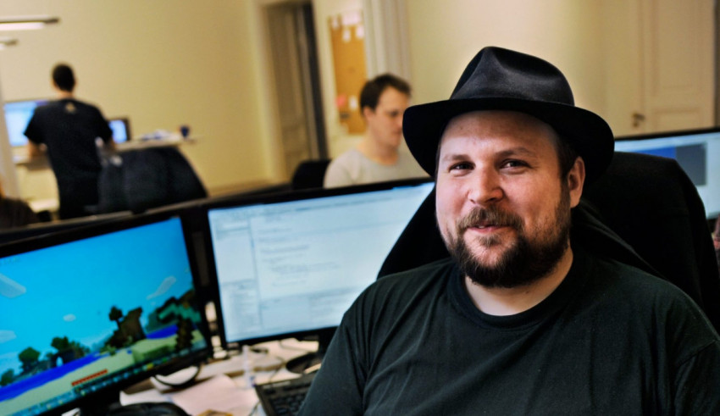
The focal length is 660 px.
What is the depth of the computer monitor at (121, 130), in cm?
660.9
